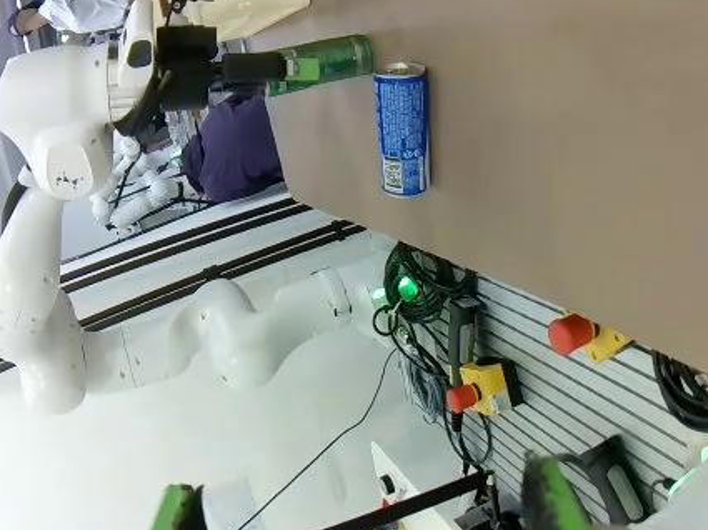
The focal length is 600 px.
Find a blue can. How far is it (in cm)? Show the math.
Pixel: (402, 115)
Edges: (378, 131), (428, 129)
Size in pixels = sqrt((428 - 378)**2 + (131 - 129)**2) = 50 px
Physical size ~ 5.1 cm
Distance from the camera = focal length * physical size / size in pixels = 600 * 5.1 / 50 = 61.2 cm
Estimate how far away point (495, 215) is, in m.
0.552
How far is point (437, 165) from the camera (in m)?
0.616
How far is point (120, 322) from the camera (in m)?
1.627
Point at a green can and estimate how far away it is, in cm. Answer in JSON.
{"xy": [329, 59], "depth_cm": 63.3}
